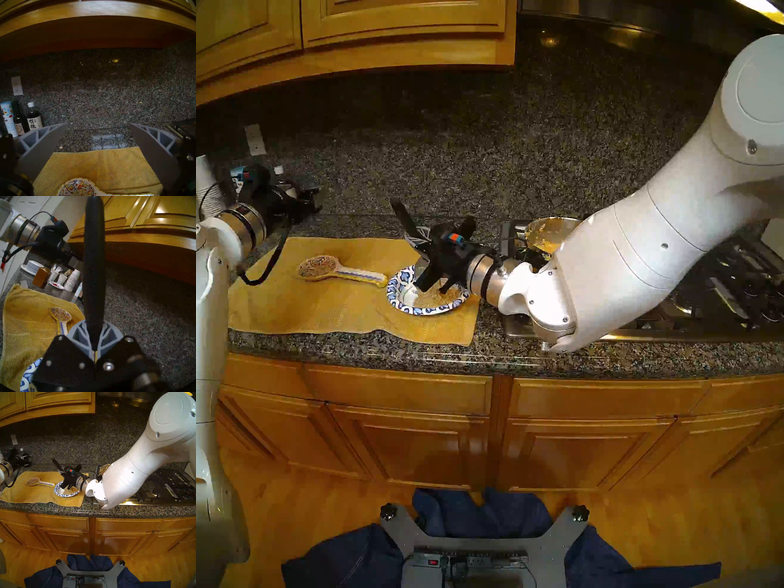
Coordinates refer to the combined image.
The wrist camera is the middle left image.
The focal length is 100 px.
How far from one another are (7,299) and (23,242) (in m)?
0.244

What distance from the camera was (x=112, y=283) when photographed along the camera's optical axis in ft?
2.531

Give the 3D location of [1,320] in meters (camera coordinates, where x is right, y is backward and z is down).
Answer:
(-0.276, -0.220, 0.077)

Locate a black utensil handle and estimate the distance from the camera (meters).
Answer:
(93, 264), 0.069 meters

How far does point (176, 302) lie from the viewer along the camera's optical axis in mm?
444

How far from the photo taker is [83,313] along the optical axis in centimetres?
63.8

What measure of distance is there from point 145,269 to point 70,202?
1100mm

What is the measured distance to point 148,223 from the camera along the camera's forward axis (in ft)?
1.106

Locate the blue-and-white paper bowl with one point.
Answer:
(27, 373)

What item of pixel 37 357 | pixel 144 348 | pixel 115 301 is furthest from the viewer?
pixel 115 301

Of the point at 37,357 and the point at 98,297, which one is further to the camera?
the point at 37,357

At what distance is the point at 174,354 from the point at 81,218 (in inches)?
55.97

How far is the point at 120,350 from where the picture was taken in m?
0.065

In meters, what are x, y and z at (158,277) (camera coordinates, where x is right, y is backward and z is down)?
(0.359, -0.547, -0.100)

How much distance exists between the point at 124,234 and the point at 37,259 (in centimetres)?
94.9

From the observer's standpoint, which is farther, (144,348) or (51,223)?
(51,223)

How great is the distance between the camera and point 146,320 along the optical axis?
0.522m

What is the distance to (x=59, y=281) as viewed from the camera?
98.9 centimetres

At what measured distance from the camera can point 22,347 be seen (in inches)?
7.46
